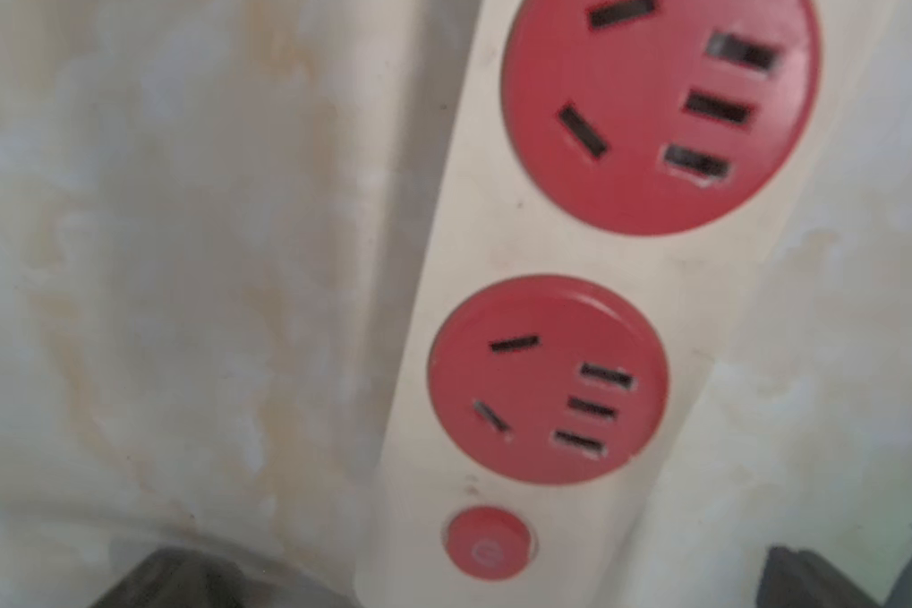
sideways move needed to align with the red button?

Right: 0.5 cm.

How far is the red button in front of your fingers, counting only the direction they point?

0.9 cm.

